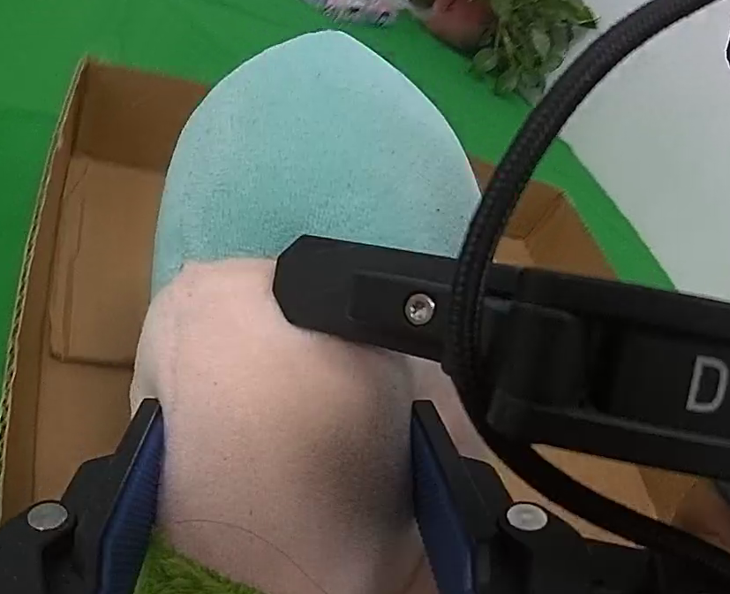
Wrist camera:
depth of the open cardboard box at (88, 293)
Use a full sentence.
In this image, the depth of the open cardboard box at (88, 293) is roughly 25.2 cm.
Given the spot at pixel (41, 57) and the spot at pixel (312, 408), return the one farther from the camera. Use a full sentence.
Of the spot at pixel (41, 57) and the spot at pixel (312, 408), the one sitting further away is the spot at pixel (41, 57).
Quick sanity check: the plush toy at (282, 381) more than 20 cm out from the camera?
no
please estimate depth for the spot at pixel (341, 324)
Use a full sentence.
The spot at pixel (341, 324) is at a depth of 10.0 cm.
